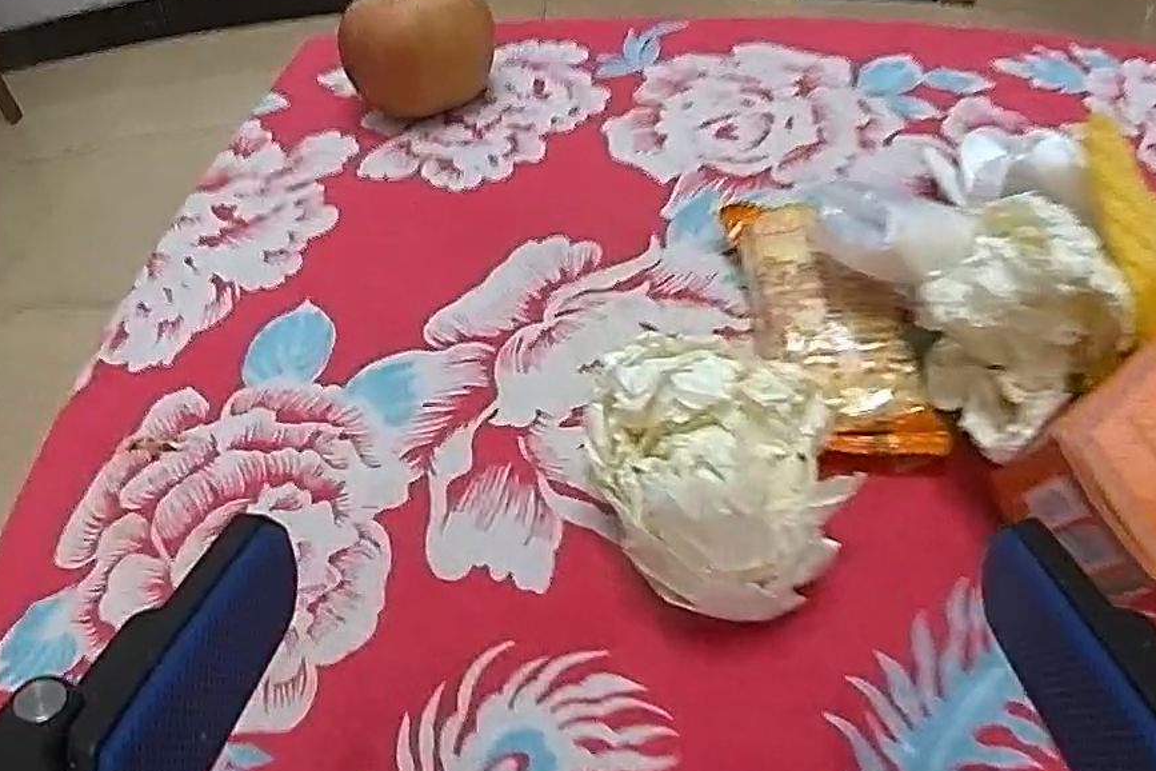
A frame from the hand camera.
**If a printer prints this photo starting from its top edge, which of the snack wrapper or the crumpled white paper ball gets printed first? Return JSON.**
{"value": "the snack wrapper"}

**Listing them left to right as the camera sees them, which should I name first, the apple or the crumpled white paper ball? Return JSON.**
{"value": "the apple"}

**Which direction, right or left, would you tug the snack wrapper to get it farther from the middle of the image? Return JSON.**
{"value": "right"}

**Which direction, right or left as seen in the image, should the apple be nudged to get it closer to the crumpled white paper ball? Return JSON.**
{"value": "right"}

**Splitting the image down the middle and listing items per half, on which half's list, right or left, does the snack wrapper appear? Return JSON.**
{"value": "right"}

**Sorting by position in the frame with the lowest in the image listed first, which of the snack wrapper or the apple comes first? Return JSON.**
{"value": "the snack wrapper"}

